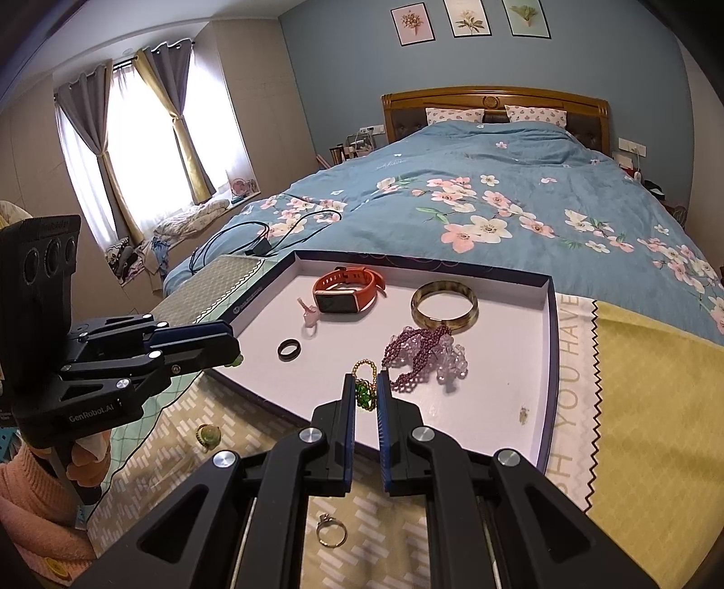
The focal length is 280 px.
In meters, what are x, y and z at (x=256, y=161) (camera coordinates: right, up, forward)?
(-0.975, 1.385, 2.119)

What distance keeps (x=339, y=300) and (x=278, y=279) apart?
11.0 centimetres

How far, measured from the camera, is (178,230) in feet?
5.714

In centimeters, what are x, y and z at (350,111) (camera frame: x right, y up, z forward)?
(-12.1, 190.9, 212.6)

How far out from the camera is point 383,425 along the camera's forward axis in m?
0.089

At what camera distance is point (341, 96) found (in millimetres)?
2044

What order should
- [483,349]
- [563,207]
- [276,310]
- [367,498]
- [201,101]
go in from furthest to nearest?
[201,101] > [563,207] > [276,310] > [483,349] > [367,498]

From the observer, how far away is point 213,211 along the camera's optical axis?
1958 millimetres

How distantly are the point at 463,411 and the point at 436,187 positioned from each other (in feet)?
2.034

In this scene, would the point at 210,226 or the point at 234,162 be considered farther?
the point at 234,162

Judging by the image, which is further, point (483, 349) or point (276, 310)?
point (276, 310)

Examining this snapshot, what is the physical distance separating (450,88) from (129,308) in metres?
2.912

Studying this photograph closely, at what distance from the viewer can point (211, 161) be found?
6.775 ft

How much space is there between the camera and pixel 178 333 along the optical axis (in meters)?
0.146

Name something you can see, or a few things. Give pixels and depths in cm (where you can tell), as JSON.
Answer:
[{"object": "shallow white tray", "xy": [534, 408], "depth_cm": 15.9}, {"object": "green-and-gold ring", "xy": [208, 436]}, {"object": "yellow cloth", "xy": [656, 408]}, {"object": "orange watch", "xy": [346, 292], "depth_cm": 26.0}, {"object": "amber bangle", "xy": [445, 307]}, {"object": "green-bead gold chain", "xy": [364, 391]}]

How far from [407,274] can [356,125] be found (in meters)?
2.597

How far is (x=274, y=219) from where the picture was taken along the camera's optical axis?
91.2 centimetres

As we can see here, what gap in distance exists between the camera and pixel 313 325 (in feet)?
0.896
